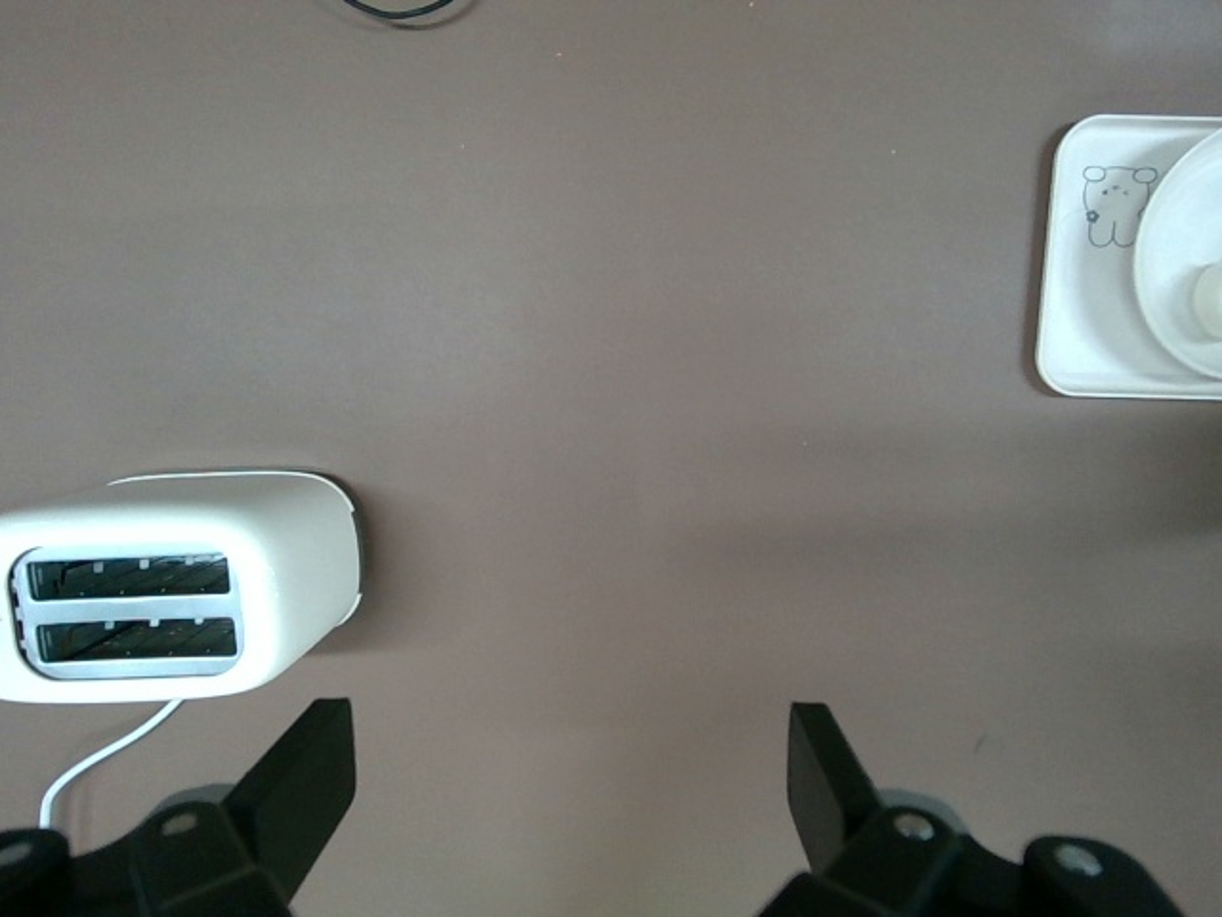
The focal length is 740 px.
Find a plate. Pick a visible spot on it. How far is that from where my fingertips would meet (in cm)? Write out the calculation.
Where the fingertips would meet: at (570, 746), depth ~ 16.4 cm
Plate: at (1177, 247), depth ~ 59.1 cm
Ahead = object depth - fingertip depth = 59.1 - 16.4 = 42.7 cm
Right of the fingertips ~ 46.2 cm
Down from the fingertips ~ -23.9 cm
Straight-line distance = sqrt(ahead**2 + right**2 + down**2) = sqrt(42.7**2 + 46.2**2 + (-23.9)**2) = 67.3 cm
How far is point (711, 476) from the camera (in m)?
0.62
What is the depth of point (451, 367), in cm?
60.2
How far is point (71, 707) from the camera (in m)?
0.63
